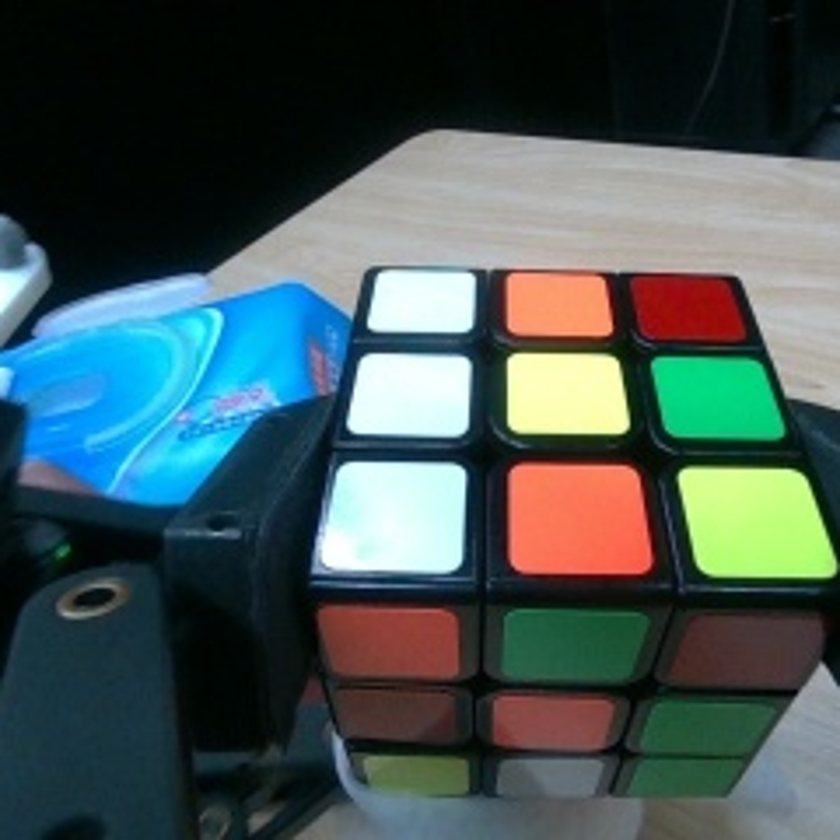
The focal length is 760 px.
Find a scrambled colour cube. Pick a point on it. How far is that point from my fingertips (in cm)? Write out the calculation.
Where the fingertips would meet: pixel (538, 463), depth ≈ 11.2 cm
Scrambled colour cube: pixel (575, 526), depth ≈ 8.1 cm
Forward = object depth - fingertip depth = 8.1 - 11.2 = -3.1 cm
Right of the fingertips ≈ 0.2 cm
Down from the fingertips ≈ 0.5 cm
Straight-line distance = √(forward² + right² + down²) = √((-3.1)² + 0.2² + 0.5²) = 3.1 cm
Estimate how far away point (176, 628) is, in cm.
6.5
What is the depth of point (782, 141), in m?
1.566
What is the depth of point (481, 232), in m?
0.483
